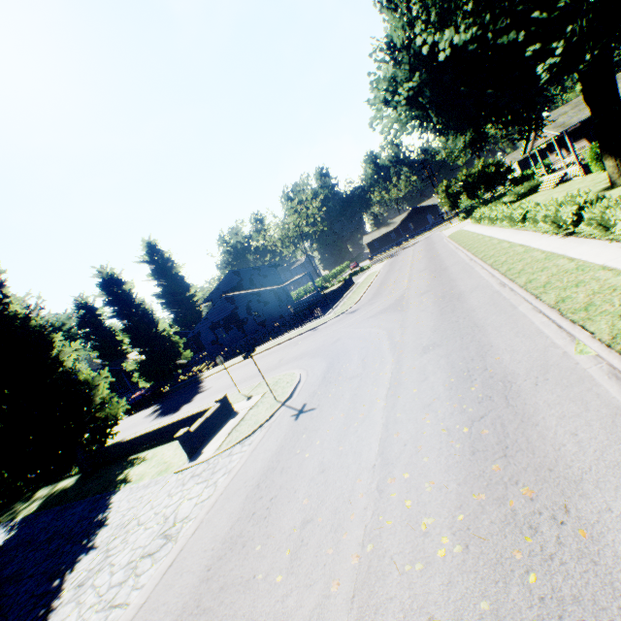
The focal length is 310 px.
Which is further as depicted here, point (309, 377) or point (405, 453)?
point (309, 377)

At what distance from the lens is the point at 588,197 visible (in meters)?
12.8

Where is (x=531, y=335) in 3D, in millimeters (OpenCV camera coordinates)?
(5446, 610, 7660)

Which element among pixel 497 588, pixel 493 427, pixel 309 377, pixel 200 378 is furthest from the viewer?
pixel 200 378

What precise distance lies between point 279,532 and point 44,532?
12656 mm

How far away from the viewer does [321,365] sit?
14.2 meters

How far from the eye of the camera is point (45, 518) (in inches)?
540

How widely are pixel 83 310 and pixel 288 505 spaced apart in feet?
213

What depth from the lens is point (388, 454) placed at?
6152 mm

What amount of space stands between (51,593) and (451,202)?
186 ft

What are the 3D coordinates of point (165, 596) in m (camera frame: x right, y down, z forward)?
(-2.62, 5.15, 5.60)

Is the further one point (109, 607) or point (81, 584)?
point (81, 584)

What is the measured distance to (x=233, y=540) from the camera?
6062mm

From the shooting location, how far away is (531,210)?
19.6 m

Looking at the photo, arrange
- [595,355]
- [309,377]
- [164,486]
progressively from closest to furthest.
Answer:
[595,355]
[164,486]
[309,377]

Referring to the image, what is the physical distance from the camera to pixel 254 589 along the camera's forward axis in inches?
189

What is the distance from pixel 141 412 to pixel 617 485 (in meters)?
33.9

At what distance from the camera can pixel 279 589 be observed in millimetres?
4570

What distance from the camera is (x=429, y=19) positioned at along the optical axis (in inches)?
648

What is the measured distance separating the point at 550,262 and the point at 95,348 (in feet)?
215

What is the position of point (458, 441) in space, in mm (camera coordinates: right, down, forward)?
(2638, 2344, 5535)

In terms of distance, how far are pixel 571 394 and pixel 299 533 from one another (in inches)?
206

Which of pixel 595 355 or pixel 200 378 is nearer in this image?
pixel 595 355
